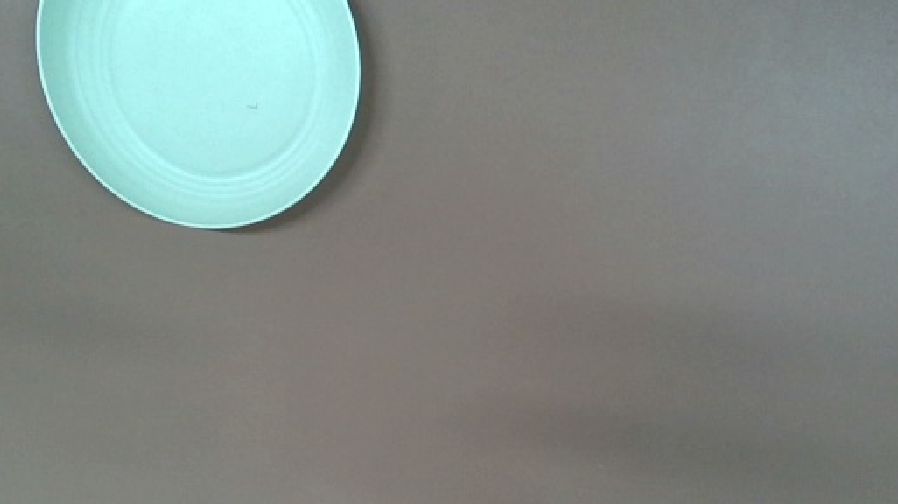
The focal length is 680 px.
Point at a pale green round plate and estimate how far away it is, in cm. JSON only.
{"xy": [198, 48], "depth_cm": 48.5}
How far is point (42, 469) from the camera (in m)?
0.60
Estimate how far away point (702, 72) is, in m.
0.48
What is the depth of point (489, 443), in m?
0.58
